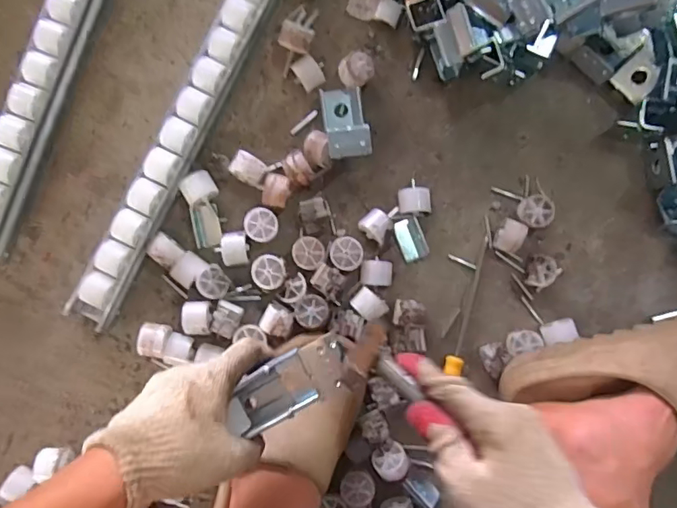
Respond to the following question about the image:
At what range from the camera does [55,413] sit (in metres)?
0.56

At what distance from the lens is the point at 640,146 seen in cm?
57.0

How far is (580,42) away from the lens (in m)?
0.55

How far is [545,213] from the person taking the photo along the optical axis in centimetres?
54.5

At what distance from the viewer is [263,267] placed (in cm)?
54.7

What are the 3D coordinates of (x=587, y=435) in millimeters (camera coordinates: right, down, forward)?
(220, 160, 451)

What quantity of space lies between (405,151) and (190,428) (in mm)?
370

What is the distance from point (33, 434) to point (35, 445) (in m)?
0.01

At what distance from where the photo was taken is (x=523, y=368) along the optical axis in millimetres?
503

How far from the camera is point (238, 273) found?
22.31 inches

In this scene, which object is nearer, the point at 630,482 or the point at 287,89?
the point at 630,482

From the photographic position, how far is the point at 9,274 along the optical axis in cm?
57.2

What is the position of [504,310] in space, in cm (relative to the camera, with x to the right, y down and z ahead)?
(18.4, 6.3, 56.8)

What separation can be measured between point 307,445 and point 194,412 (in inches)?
6.09

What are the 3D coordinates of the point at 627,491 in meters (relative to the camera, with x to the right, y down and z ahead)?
(0.241, 0.198, 0.426)

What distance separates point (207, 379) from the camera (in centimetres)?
37.7

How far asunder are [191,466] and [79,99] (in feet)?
1.41

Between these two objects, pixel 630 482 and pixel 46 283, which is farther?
pixel 46 283

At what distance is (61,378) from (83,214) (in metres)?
0.18

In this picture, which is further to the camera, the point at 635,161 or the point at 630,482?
the point at 635,161

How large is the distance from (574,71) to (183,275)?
0.49m
